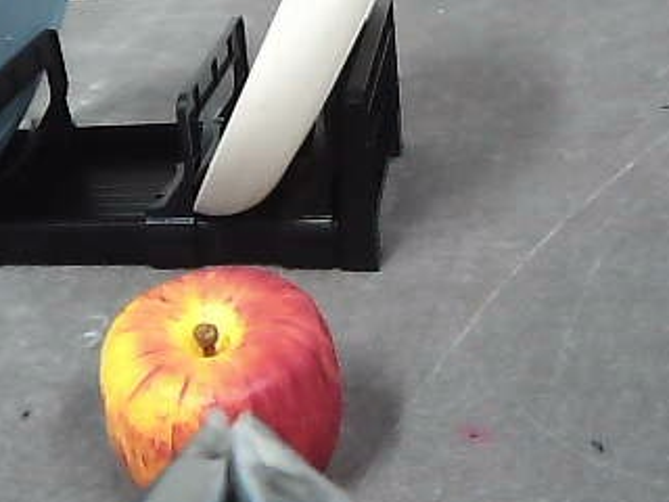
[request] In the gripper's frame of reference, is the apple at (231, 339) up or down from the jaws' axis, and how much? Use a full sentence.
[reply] The up/down offset of the apple at (231, 339) from the tool axis, in the gripper's own frame, is 0.045 m down.
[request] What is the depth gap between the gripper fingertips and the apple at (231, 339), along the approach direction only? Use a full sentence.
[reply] Measured along the approach axis, the fingertips are short of the apple at (231, 339) by 0.127 m.
